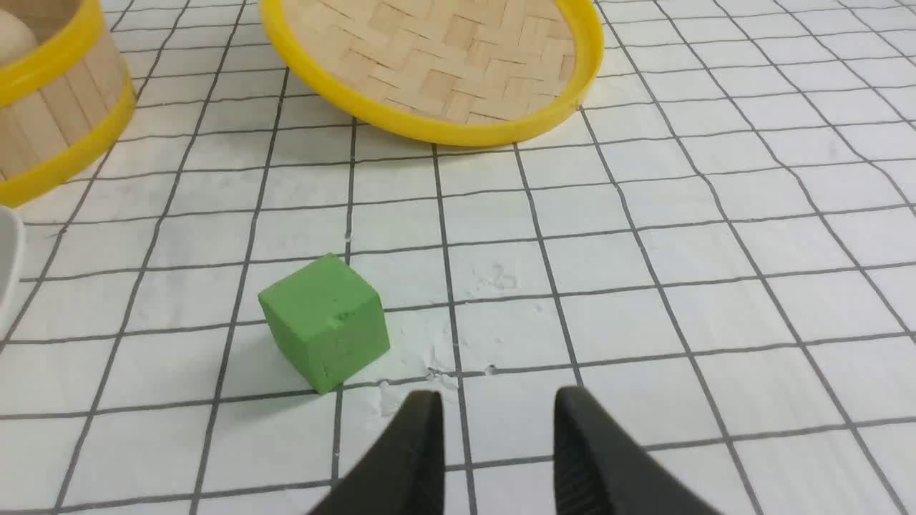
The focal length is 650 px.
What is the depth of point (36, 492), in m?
0.230
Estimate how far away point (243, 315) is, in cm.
29.0
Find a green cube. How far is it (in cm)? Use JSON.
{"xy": [325, 322], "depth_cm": 23.8}
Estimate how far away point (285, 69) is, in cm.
46.0
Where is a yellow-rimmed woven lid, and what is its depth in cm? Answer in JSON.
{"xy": [436, 57], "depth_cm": 41.8}
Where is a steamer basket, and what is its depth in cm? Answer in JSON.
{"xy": [65, 107], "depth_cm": 35.7}
